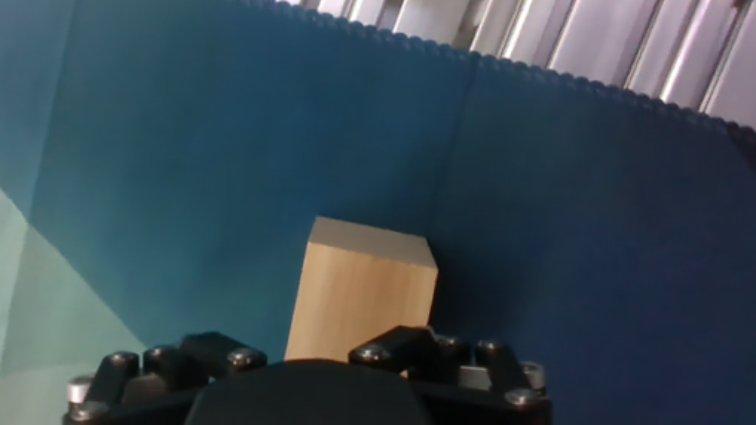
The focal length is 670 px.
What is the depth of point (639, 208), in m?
0.347
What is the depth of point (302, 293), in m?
0.304
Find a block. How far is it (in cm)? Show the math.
Position in the image: (369, 268)
Edges: (298, 287), (429, 313)
Apparent size = √((429 − 298)² + (313 − 287)²) = 134 px
Real size ≈ 6.0 cm
Depth = focal length × real size / apparent size = 670 × 6.0 / 134 = 30.0 cm
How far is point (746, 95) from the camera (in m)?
0.339
